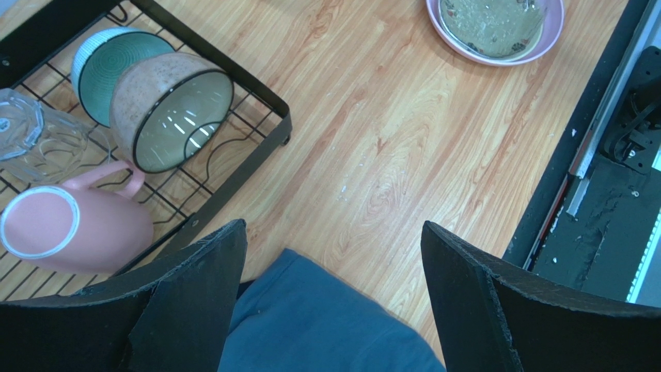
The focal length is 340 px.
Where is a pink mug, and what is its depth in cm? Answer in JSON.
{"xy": [77, 229], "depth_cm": 25.8}
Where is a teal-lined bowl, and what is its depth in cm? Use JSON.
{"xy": [116, 70], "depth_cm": 32.3}
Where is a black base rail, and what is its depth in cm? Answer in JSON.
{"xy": [590, 147], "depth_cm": 45.4}
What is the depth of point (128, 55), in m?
0.325
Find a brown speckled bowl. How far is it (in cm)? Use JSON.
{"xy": [178, 116], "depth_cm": 35.0}
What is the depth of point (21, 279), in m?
0.359
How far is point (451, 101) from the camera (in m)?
0.455
